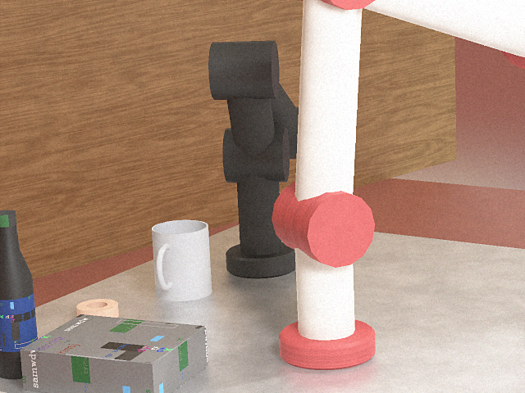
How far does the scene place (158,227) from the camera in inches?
95.36

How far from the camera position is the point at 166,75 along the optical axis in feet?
19.895

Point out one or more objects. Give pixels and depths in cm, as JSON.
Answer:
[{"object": "box", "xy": [114, 356], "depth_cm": 195.2}]

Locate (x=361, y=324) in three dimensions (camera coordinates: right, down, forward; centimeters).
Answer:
(14.0, 18.2, 211.1)

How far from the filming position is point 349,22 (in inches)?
77.52

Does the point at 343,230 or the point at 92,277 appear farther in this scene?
the point at 92,277

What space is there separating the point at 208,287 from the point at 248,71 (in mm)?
357

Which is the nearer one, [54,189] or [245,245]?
[245,245]

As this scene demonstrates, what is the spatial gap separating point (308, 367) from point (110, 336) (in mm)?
274

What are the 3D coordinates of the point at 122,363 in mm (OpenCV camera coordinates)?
(-182, 219, 1938)

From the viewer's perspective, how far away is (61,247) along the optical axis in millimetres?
5795

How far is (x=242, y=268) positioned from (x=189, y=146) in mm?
3740

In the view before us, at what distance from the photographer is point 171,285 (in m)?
2.373

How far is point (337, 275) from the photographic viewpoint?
80.09 inches

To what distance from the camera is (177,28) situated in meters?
6.071

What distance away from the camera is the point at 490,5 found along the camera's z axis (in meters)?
2.025

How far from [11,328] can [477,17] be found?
30.16 inches

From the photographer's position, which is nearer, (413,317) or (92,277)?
(413,317)
